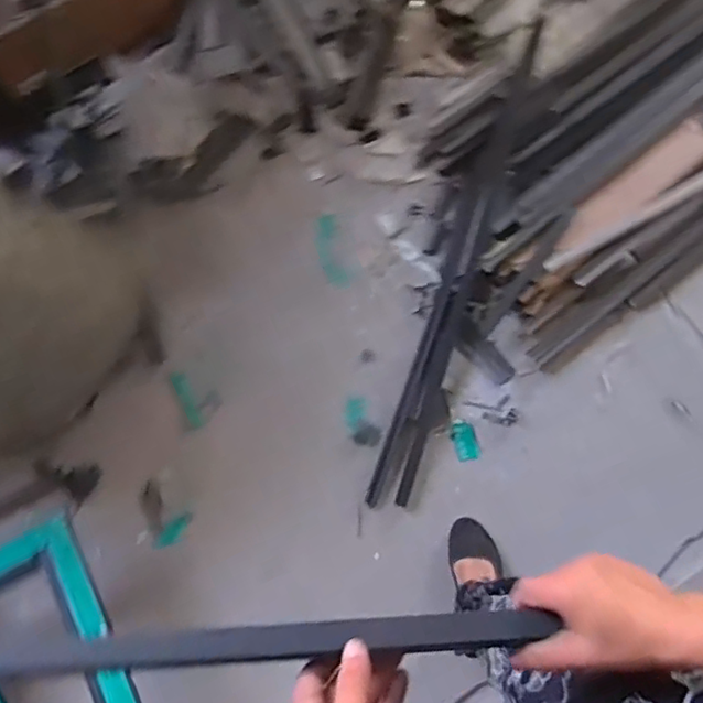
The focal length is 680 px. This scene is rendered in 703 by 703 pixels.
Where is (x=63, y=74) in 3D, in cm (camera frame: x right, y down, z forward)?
(-65.2, -63.7, 160.6)

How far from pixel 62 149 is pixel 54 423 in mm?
667

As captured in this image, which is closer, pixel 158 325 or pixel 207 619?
pixel 207 619

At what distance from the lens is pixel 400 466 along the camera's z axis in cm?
144.0

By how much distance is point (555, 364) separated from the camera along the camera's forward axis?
1.479 meters

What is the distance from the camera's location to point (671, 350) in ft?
4.795

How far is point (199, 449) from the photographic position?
1.530 meters

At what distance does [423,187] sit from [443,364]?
1.468ft

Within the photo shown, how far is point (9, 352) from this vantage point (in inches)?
49.32

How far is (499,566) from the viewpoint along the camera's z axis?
1.364 m

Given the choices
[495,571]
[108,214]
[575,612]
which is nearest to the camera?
[575,612]

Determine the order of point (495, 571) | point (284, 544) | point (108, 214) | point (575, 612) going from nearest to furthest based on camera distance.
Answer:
1. point (575, 612)
2. point (495, 571)
3. point (284, 544)
4. point (108, 214)

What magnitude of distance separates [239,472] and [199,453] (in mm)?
98

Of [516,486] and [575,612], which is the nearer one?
[575,612]

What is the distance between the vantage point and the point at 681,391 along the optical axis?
1.434 meters

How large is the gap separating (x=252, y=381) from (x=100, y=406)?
1.087 ft

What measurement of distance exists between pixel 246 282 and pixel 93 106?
555 mm

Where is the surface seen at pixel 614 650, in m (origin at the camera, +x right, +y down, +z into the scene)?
(0.185, 0.209, 0.465)

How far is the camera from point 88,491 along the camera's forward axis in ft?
4.931

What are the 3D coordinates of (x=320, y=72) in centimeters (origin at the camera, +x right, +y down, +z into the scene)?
(-7.3, -71.4, 173.1)

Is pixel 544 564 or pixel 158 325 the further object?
pixel 158 325

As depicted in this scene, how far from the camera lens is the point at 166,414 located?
1547 mm

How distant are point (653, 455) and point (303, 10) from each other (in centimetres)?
134.0
